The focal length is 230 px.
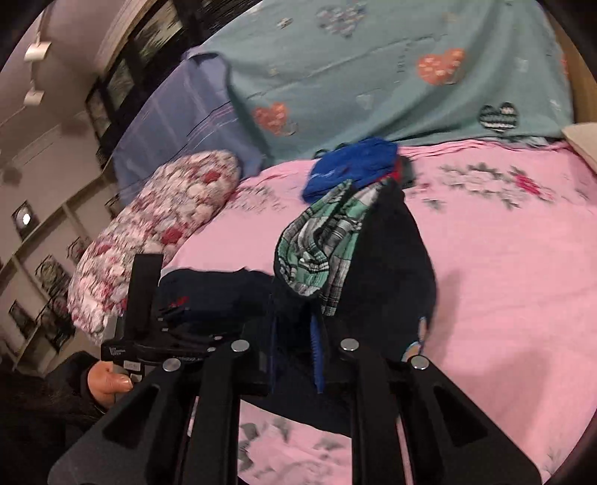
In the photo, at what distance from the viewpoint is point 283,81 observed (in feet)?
2.04

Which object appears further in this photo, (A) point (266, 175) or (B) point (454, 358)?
(A) point (266, 175)

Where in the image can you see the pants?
(388, 268)

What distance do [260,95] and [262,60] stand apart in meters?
0.14

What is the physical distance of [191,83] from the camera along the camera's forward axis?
27.95 inches

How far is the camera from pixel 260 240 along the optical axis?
0.51m

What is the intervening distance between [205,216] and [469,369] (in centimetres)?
78.5

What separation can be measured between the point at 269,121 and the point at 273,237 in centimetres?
50.4

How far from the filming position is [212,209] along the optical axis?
29.99 inches

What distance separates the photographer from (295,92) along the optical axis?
0.64m

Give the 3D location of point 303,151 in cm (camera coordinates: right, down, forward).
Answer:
(2.9, -33.9, 79.4)

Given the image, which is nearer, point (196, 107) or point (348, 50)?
point (348, 50)

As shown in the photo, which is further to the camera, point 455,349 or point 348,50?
point 348,50

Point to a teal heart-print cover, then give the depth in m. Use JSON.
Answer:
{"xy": [392, 74], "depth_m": 0.479}

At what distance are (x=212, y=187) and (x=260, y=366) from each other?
79.0 centimetres

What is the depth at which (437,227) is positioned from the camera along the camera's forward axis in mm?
319

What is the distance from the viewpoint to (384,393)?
0.05m

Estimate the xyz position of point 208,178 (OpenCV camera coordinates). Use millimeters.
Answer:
(-318, -237, 767)

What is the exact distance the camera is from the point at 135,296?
0.539 feet
